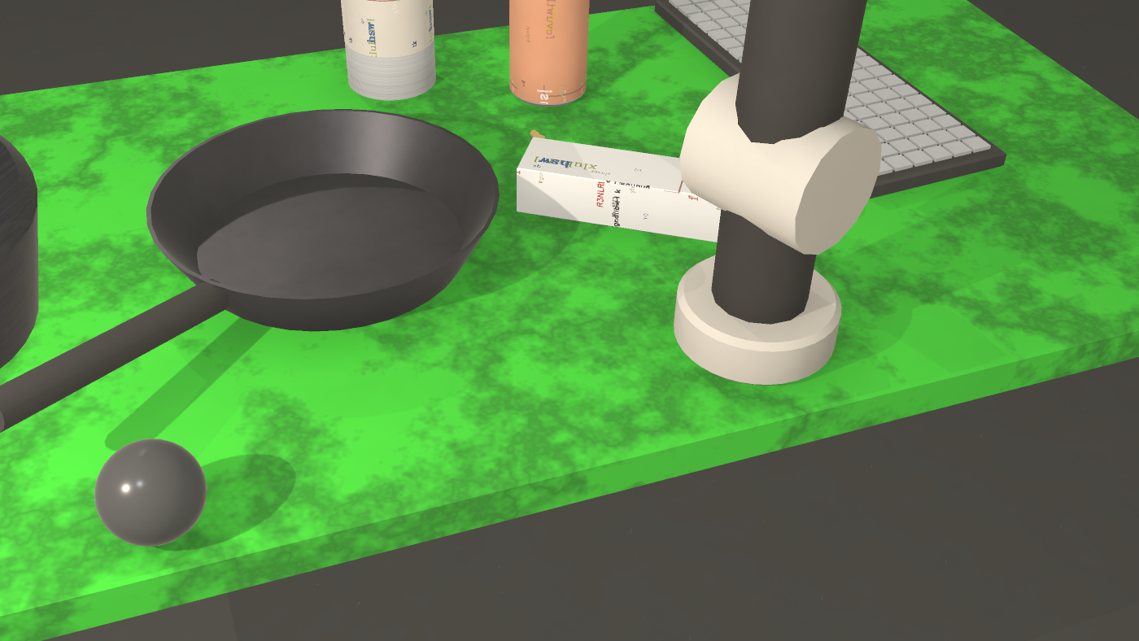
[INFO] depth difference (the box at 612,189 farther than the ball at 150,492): 27 centimeters
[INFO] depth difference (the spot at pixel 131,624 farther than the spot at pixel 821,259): 47 centimeters
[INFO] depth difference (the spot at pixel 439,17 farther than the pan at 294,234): 168 centimeters
